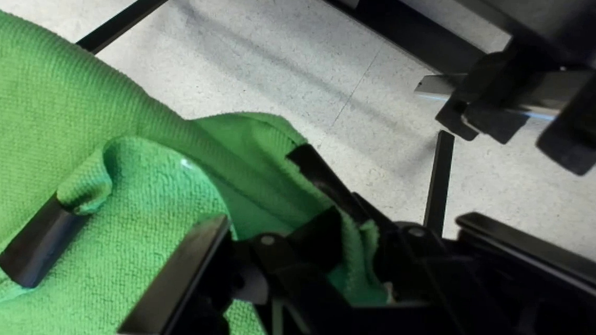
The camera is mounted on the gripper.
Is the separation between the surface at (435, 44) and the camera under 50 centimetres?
no
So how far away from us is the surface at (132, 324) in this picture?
8.2 centimetres
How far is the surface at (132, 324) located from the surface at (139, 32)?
85.0 centimetres
